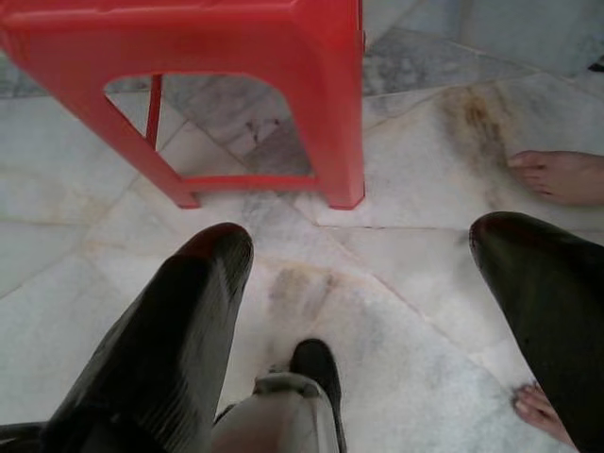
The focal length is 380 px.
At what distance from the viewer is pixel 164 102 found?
0.712 metres

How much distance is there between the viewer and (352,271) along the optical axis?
0.637m

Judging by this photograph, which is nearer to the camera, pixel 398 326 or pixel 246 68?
pixel 246 68

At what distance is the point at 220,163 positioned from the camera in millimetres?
688

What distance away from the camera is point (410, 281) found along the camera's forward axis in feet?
2.053

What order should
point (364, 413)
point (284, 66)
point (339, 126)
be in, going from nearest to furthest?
point (284, 66), point (339, 126), point (364, 413)

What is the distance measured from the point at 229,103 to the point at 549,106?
56.0cm

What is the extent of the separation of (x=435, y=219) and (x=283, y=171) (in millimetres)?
272

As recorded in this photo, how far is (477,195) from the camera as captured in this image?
2.094 feet

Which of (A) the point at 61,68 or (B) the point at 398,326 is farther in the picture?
(B) the point at 398,326

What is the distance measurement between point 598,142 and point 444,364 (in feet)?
1.491

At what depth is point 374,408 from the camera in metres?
0.603

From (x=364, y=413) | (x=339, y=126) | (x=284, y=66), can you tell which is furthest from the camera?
(x=364, y=413)

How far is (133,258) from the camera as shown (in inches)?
26.68

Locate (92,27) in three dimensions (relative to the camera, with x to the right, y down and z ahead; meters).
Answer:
(-0.133, -0.123, 0.241)

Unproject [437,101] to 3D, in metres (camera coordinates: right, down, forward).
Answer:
(0.238, -0.212, 0.667)

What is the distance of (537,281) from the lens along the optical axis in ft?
0.247

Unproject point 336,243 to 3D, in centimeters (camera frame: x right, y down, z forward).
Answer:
(5.8, 3.5, 64.6)

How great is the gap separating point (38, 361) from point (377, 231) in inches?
25.01

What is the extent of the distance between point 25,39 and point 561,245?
1.039 ft

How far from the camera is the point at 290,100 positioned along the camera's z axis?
303 mm

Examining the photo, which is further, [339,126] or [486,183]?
[486,183]

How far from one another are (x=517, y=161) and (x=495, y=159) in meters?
0.061
